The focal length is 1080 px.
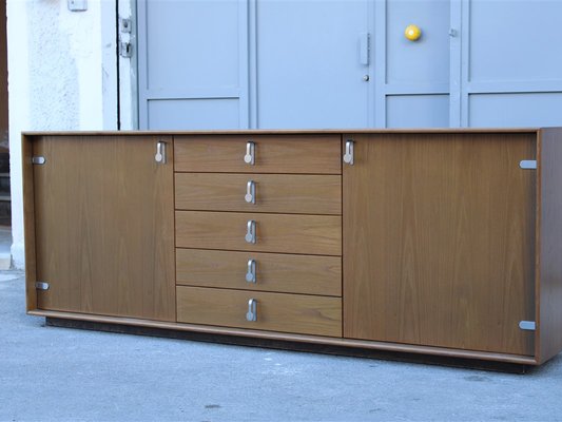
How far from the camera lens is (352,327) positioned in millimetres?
4736

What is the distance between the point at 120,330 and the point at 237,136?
1.18 m

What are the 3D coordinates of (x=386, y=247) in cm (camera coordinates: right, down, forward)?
(45, 16, 463)

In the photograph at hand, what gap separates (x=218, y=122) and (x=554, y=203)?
3.23 meters

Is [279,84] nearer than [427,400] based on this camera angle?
No

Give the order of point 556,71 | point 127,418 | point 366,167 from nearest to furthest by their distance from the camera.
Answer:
point 127,418 → point 366,167 → point 556,71

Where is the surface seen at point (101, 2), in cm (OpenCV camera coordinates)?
(-121, -141, 729)

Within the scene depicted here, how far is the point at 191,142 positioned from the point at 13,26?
297cm

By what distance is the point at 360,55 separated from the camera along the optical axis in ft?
22.0

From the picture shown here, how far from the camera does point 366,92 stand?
6730 mm

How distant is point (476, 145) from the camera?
439cm

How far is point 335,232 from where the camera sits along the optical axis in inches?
187

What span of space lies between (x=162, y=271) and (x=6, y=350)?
31.9 inches

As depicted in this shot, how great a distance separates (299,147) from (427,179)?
0.62m

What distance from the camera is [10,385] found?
4.40 metres

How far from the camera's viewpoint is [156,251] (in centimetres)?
520

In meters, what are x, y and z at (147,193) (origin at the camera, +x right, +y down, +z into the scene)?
(-0.65, -0.08, 5.19)

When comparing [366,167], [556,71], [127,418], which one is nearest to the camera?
[127,418]

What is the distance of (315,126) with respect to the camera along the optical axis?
690cm

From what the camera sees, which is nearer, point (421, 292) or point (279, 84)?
point (421, 292)

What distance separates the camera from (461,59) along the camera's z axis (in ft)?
20.9

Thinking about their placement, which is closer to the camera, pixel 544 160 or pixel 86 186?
pixel 544 160

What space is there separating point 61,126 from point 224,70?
3.97 ft
